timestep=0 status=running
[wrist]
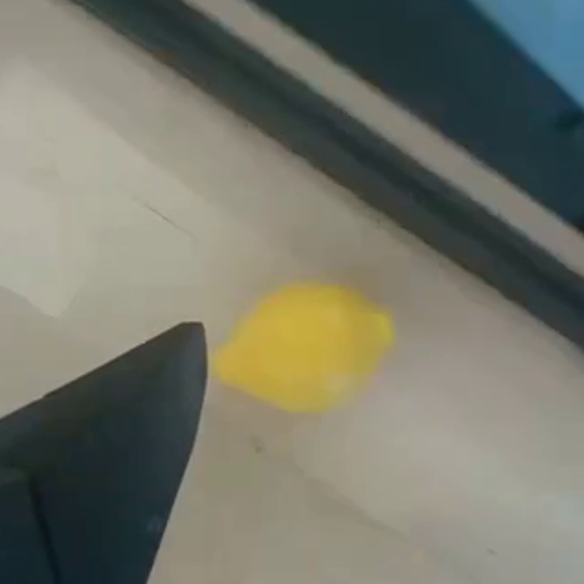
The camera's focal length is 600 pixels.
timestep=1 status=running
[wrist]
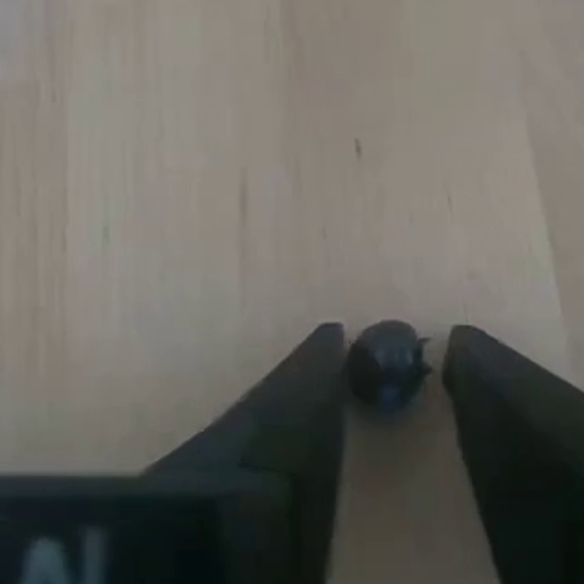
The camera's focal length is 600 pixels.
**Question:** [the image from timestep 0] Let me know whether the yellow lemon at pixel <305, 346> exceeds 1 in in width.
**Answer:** Yes.

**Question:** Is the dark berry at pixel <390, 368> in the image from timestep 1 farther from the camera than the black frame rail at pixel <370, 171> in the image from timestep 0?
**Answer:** No.

